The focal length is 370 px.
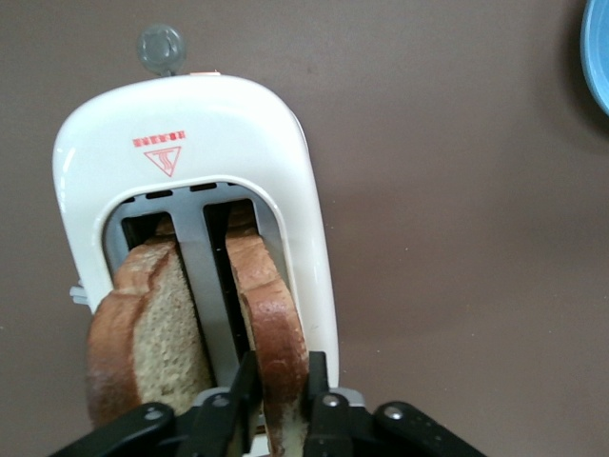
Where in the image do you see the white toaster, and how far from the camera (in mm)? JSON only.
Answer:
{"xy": [189, 132], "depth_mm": 169}

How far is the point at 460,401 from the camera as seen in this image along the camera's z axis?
420mm

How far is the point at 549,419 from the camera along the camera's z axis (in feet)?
1.421

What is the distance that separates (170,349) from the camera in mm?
163

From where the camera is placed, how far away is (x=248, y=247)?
0.177 metres

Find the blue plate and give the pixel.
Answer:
(598,57)

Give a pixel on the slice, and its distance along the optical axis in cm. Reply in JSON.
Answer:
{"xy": [270, 319], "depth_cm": 13.9}

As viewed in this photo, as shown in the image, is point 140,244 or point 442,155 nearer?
point 140,244

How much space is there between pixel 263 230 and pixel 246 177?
2.8 centimetres

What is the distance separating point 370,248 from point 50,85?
0.318 meters

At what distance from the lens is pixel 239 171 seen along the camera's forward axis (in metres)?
0.176

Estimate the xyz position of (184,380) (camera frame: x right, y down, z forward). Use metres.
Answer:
(-0.058, 0.069, 0.173)

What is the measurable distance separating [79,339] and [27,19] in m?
0.291

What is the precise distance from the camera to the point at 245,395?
127 millimetres

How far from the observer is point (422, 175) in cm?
34.6

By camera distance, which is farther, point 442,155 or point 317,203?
point 442,155

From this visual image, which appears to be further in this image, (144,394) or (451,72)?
(451,72)

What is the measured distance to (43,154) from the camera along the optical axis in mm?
324

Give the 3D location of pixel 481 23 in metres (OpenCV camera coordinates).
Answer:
(0.148, -0.179, 0.312)

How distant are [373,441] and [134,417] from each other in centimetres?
7.0
